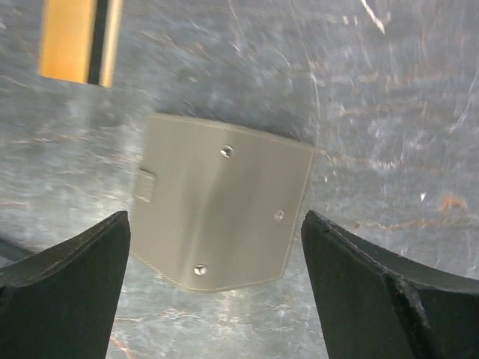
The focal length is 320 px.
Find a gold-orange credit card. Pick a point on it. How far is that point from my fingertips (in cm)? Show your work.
Where the fingertips would meet: pixel (215, 217), depth ≈ 15.0 cm
Gold-orange credit card: pixel (81, 22), depth ≈ 23.2 cm
Forward = object depth − fingertip depth = 23.2 − 15.0 = 8.2 cm
Right of the fingertips ≈ -9.8 cm
Down from the fingertips ≈ -13.2 cm
Total distance = √(forward² + right² + down²) = √(8.2² + (-9.8)² + (-13.2)²) = 18.4 cm
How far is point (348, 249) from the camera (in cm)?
9.8
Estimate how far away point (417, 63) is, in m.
0.23
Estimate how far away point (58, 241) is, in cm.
25.4
